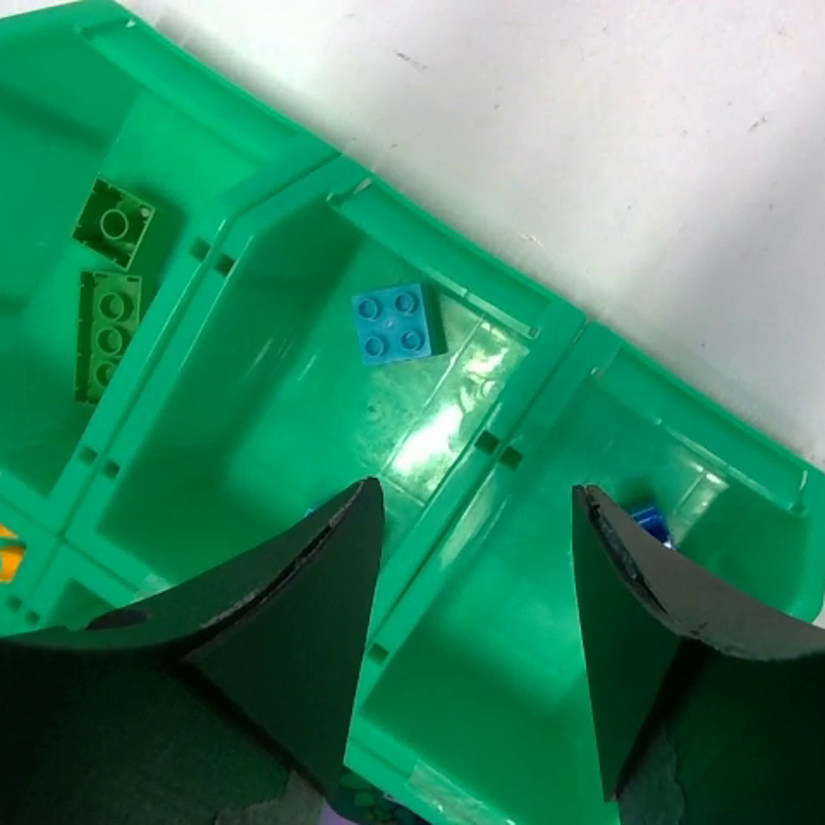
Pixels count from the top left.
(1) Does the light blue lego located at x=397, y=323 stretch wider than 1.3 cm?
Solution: yes
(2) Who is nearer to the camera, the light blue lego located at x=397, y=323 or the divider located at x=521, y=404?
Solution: The divider is closer.
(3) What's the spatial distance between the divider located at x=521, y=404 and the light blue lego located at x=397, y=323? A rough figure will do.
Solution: About 0.08 m, straight-line.
